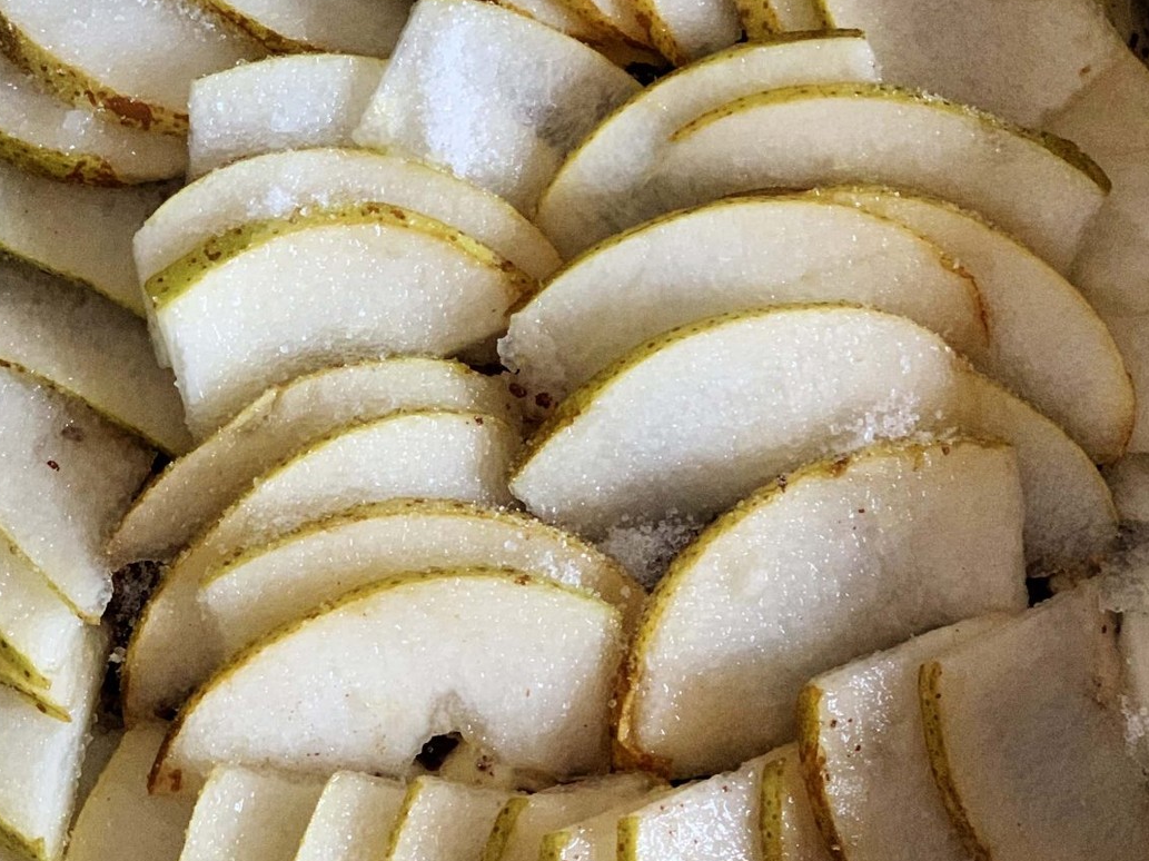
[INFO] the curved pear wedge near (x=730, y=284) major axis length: 6.7 cm.
